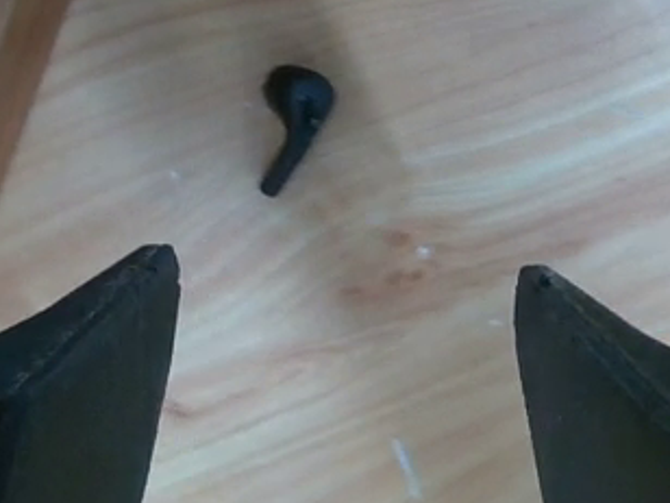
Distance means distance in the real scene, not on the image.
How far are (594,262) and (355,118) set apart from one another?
2.82 inches

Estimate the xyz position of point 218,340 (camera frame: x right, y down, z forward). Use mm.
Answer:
(-30, 23, 225)

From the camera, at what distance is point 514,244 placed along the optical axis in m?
0.211

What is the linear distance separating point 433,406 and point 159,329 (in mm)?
116

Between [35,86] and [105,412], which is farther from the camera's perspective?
[35,86]

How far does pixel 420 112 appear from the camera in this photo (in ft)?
0.638

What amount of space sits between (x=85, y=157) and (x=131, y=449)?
98mm

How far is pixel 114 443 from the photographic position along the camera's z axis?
0.113 m

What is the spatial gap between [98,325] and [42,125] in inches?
4.15

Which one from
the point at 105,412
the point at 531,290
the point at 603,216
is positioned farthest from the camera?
the point at 603,216

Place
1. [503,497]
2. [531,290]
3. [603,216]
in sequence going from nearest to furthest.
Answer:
[531,290] < [603,216] < [503,497]

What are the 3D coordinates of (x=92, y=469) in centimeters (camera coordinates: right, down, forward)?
(-2.9, 2.6, 10.5)

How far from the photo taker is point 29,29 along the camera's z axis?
155mm

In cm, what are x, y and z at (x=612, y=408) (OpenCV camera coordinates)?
(2.9, 1.6, 9.0)

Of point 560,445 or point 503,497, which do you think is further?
point 503,497

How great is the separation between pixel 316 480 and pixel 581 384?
157 mm

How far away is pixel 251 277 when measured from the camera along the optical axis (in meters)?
0.216

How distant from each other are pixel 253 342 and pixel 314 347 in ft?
0.052

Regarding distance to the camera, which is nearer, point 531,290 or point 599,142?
point 531,290

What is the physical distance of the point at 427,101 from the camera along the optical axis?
0.634ft

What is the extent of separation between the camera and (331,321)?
8.75 inches

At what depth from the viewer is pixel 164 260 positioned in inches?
5.50

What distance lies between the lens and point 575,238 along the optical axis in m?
0.210
